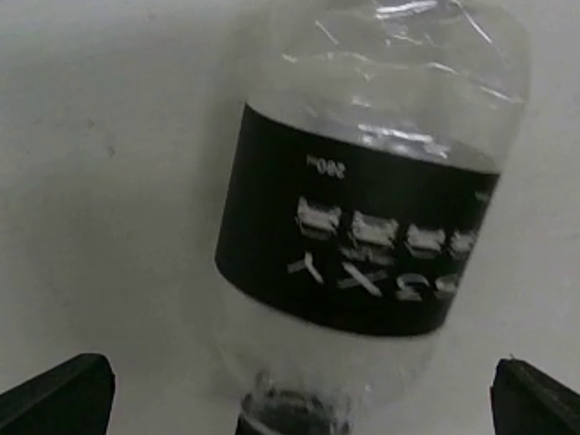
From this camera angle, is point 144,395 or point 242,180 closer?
point 242,180

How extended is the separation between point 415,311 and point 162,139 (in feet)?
0.28

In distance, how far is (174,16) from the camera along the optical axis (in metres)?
0.19

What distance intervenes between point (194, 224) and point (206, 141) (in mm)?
25

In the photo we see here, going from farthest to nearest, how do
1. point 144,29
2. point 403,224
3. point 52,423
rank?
point 144,29 → point 403,224 → point 52,423

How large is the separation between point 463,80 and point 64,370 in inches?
5.32

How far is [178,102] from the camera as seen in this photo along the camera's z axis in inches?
7.67

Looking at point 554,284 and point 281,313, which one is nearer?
point 281,313

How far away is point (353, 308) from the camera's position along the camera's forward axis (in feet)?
0.53

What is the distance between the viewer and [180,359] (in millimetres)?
220

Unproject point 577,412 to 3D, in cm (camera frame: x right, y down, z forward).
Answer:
(4.5, 3.0, 10.4)

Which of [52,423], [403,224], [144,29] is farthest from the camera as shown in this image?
[144,29]

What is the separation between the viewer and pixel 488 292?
0.23m

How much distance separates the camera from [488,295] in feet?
0.76

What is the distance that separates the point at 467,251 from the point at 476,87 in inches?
2.33

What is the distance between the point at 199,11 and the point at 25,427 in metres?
0.12

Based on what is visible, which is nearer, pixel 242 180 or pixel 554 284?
pixel 242 180

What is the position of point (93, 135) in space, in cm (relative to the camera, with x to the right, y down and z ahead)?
(-5.3, -2.2, 19.4)

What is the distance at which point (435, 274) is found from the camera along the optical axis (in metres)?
0.16

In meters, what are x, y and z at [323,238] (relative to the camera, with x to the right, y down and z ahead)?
(0.008, 0.005, 0.158)

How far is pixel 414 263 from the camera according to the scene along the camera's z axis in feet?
0.52

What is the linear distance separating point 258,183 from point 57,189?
0.214 feet

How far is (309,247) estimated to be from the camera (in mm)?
160
